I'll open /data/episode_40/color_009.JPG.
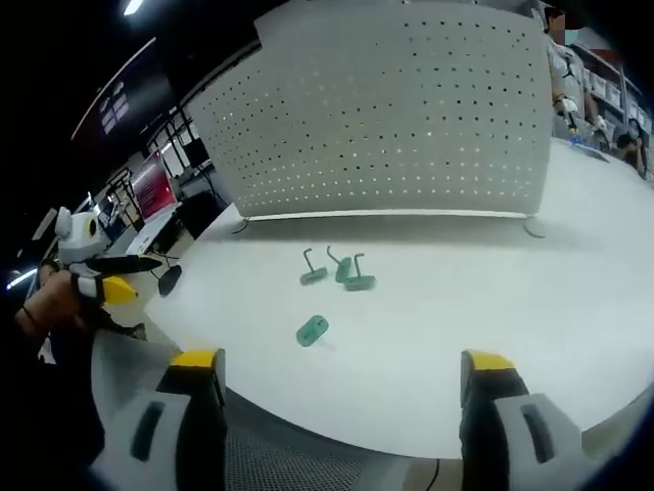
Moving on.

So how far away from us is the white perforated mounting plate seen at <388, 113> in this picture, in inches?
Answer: Its depth is about 10.8 inches.
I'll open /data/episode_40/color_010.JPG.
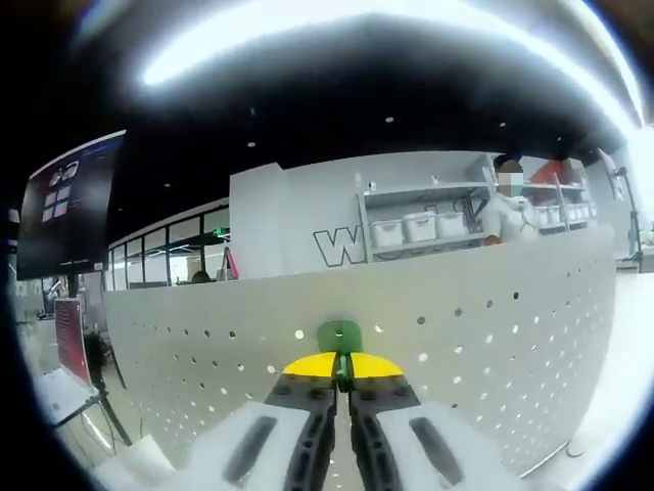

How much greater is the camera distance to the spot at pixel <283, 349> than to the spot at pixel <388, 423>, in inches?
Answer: 3.0 inches farther.
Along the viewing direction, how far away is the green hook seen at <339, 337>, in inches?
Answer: It's 4.6 inches away.
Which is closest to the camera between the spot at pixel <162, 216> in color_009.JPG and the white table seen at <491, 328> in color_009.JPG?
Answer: It looks like the white table seen at <491, 328> in color_009.JPG is nearer.
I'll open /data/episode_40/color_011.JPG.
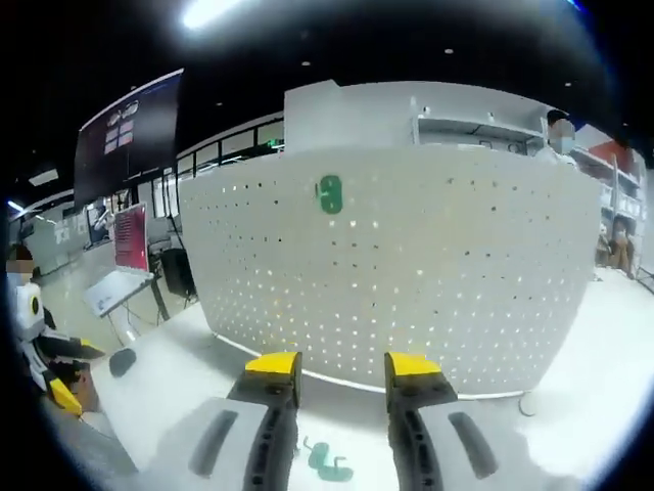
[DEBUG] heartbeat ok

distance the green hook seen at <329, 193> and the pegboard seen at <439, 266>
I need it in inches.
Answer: It comes to 5.8 inches.
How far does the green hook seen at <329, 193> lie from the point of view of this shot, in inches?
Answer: 9.4 inches from the camera.
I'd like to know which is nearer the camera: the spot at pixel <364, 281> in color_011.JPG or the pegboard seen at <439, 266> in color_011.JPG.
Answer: the pegboard seen at <439, 266> in color_011.JPG
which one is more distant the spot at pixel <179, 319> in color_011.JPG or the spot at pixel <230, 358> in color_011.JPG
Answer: Looks like the spot at pixel <179, 319> in color_011.JPG.
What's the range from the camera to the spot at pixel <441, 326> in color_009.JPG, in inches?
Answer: It's about 8.8 inches away.
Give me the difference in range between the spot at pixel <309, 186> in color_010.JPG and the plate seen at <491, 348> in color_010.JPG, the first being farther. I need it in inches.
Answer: Roughly 103.2 inches.
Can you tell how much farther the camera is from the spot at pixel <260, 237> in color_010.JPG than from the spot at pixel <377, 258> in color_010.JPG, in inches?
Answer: Around 17.1 inches deeper.
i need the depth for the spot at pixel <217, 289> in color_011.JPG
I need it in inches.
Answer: 14.7 inches, roughly.
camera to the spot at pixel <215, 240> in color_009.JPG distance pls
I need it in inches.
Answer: The camera is 21.7 inches from the spot at pixel <215, 240> in color_009.JPG.
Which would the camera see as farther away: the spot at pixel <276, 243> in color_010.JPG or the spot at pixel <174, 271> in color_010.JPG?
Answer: Looks like the spot at pixel <174, 271> in color_010.JPG.
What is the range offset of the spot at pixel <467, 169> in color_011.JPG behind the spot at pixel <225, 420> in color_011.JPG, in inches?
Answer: Looks like 5.5 inches.
